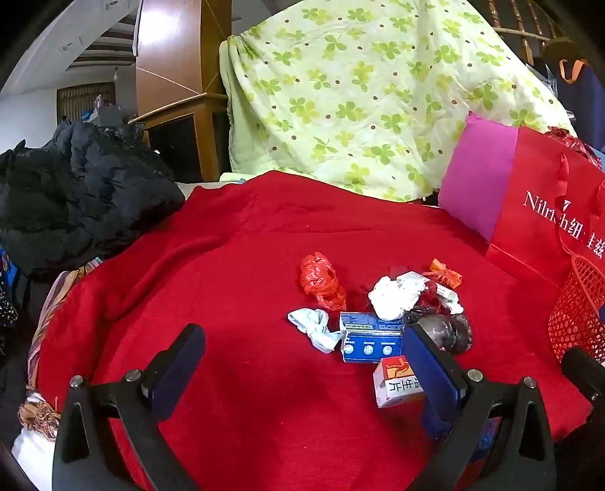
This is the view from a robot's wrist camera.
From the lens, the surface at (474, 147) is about 48.9 cm away.
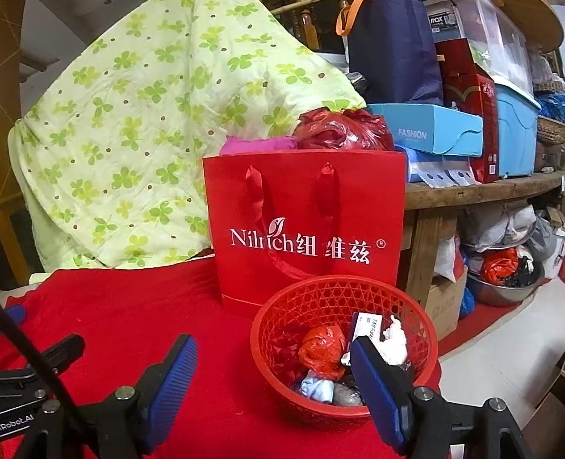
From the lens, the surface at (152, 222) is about 100.0 cm away.
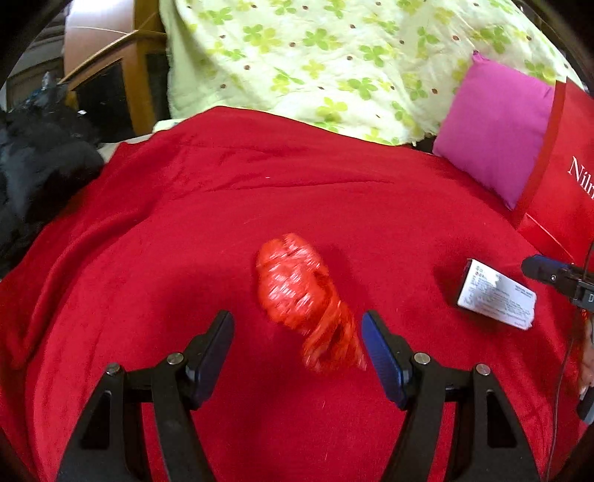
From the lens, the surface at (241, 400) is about 13.7 cm away.
